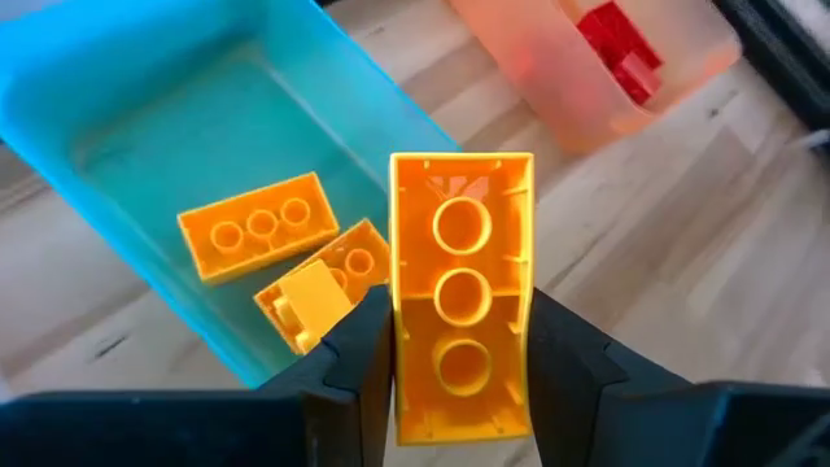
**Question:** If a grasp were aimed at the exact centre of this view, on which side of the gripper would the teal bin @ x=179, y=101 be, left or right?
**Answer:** left

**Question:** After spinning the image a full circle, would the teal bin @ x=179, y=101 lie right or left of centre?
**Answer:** left

